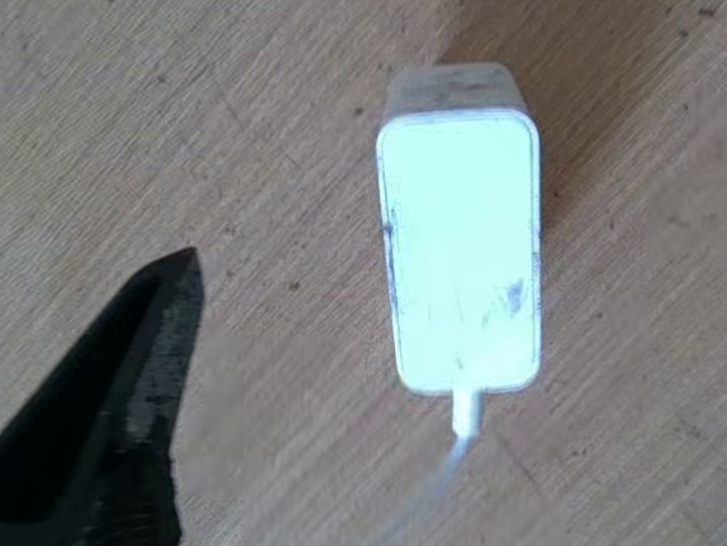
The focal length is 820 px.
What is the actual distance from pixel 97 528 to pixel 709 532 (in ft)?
0.58

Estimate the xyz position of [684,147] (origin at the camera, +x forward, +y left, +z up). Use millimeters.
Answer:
(193, -76, 30)

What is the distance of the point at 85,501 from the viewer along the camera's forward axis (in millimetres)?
77

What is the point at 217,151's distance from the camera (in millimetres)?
206

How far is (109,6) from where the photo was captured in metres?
0.20

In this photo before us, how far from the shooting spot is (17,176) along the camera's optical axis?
213 mm

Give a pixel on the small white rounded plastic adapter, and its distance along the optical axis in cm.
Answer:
(460,248), 15.1 cm

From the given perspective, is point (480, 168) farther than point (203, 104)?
No

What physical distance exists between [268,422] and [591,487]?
0.278ft

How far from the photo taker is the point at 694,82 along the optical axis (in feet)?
0.63

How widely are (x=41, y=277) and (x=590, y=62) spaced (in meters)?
0.15

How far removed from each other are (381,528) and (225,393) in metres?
0.05

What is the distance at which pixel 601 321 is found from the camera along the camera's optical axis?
0.20m

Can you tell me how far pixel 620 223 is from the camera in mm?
197

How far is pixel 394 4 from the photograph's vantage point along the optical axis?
0.20 m

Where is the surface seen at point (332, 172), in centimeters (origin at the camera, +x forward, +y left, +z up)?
(20.3, 0.7, 2.4)

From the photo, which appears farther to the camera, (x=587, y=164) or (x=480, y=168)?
(x=587, y=164)
